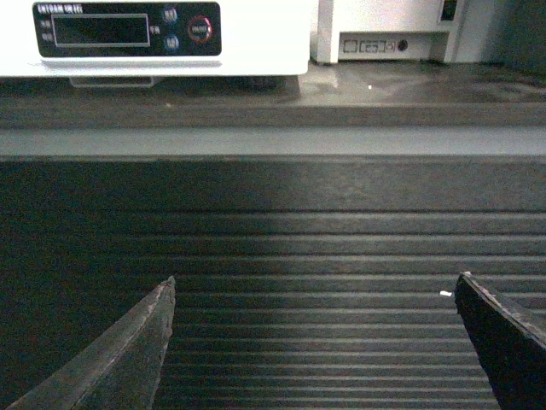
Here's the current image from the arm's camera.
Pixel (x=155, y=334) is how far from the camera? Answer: Approx. 3.4in.
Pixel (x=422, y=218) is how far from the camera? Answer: Approx. 11.3in.
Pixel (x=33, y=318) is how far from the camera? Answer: Approx. 13.6in.
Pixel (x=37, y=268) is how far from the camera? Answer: Approx. 12.4in.
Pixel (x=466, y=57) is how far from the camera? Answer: Approx. 16.5in.
